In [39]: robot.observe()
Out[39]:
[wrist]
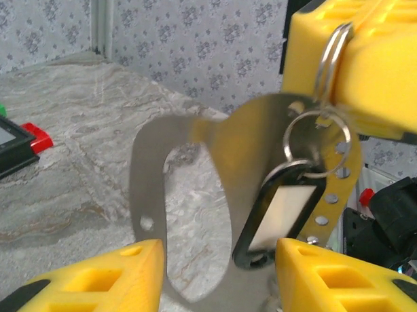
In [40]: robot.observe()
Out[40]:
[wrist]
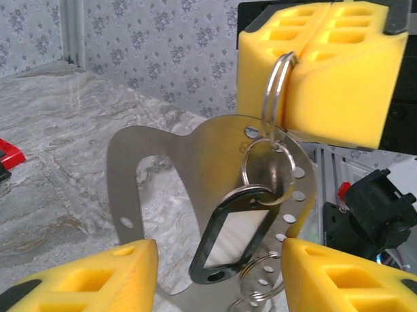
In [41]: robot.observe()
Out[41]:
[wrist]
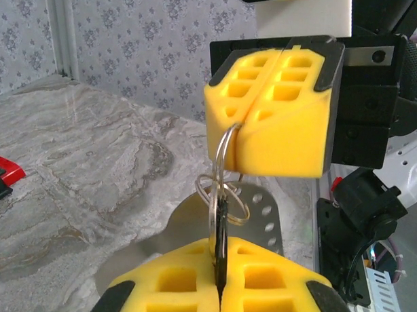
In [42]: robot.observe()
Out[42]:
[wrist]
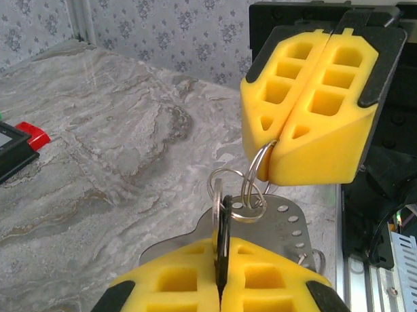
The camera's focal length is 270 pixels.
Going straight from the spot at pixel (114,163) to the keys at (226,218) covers 40.6 cm.
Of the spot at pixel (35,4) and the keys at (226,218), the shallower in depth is the keys at (226,218).
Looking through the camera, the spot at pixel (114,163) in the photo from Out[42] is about 43.8 cm away.
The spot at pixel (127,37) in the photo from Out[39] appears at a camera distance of 75.5 cm.
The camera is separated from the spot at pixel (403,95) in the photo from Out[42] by 12.4 cm.
